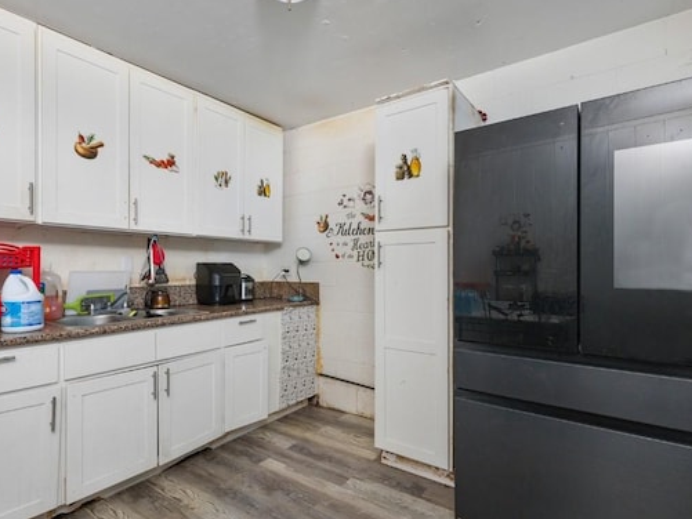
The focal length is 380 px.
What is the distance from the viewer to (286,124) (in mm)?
3270

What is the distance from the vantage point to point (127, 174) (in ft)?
7.04

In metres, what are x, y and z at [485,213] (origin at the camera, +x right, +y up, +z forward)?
(0.58, 0.19, 1.66)

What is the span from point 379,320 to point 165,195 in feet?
5.11

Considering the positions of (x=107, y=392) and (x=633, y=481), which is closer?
(x=633, y=481)

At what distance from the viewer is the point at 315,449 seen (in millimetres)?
2381

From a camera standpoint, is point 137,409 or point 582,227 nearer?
point 582,227

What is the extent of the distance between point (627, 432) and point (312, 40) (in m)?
2.19

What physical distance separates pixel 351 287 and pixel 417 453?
1279mm

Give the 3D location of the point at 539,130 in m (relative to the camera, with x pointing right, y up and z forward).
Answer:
(0.73, 0.50, 1.54)

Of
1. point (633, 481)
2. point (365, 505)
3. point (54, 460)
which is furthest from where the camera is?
point (365, 505)

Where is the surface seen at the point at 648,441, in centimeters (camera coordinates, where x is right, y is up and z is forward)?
(95, -58, 130)

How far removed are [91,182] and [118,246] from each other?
0.53 meters

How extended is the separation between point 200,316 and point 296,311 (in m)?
0.90

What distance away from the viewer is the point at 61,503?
1.57 metres

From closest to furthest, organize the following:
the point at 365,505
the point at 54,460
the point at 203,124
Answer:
the point at 54,460
the point at 365,505
the point at 203,124

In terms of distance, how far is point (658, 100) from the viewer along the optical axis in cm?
133

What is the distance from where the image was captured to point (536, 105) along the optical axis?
7.76 ft

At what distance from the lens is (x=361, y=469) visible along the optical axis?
7.09ft

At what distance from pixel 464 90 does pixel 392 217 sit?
3.45 ft

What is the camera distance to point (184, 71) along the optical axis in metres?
2.31

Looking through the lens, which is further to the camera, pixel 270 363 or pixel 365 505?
pixel 270 363

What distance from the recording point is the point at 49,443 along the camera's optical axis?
1.54m
